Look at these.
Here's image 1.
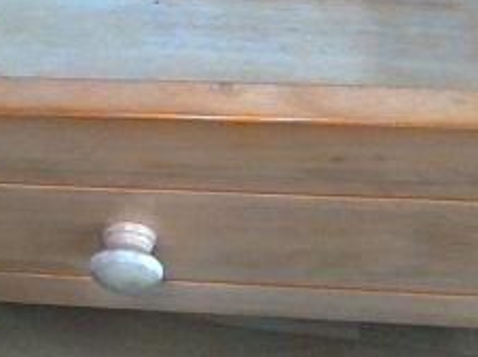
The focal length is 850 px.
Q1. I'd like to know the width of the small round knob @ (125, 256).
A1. 2.1 cm.

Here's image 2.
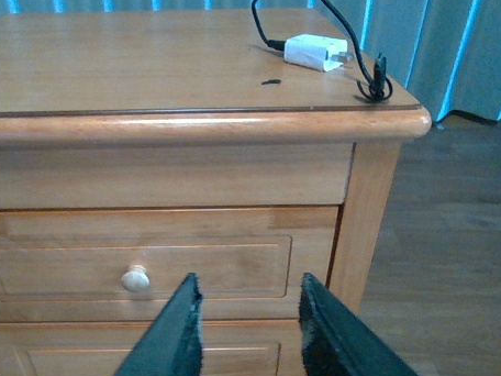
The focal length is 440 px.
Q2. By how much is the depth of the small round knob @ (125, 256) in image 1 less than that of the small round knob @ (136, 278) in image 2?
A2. 12.5 cm.

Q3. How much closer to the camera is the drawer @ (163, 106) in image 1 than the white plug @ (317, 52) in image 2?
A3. 16.4 cm.

